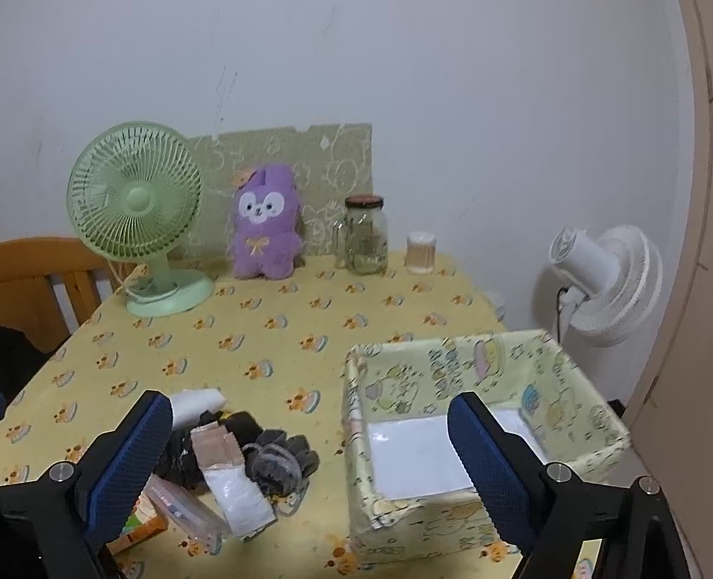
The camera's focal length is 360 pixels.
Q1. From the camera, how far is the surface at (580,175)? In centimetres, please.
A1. The surface at (580,175) sits about 76.0 centimetres away.

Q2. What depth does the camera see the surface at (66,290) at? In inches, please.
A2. Roughly 29.1 inches from the viewpoint.

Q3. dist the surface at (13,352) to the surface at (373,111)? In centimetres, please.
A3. They're about 103.8 centimetres apart.

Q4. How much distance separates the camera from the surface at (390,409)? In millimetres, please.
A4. Somewhere near 328 millimetres.

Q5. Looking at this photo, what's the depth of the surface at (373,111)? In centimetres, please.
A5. Depth: 67.8 centimetres.

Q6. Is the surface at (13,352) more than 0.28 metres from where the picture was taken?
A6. Yep.

